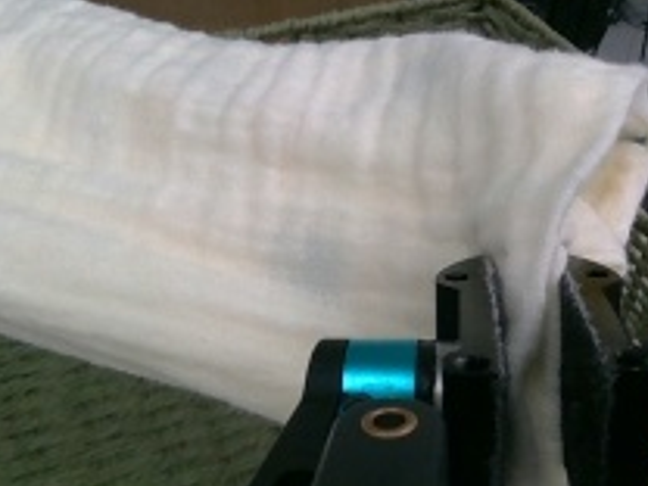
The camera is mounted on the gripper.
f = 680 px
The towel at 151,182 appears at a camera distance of 0.15 meters.
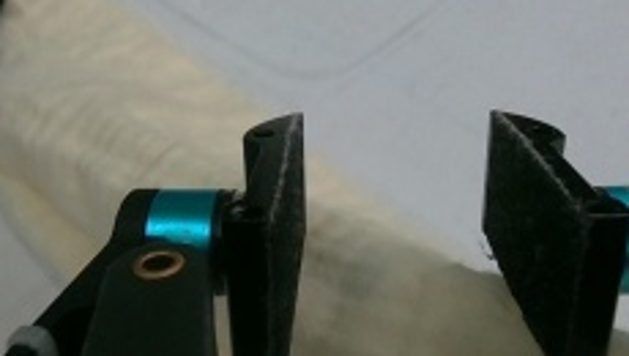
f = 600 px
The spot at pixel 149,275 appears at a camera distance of 0.07 meters.
